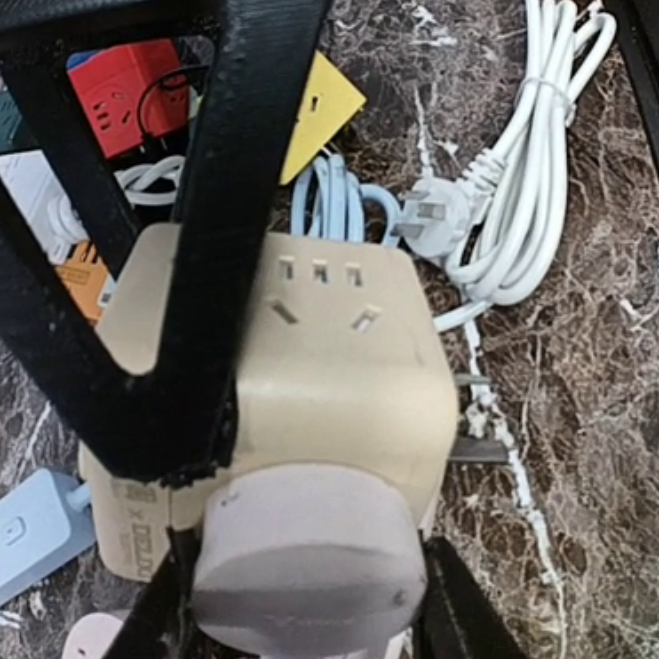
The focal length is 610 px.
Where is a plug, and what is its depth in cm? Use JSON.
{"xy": [436, 217], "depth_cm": 25.7}
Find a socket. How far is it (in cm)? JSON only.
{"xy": [38, 528], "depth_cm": 26.8}
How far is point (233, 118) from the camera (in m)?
0.06
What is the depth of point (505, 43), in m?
0.32
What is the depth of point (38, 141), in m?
0.13
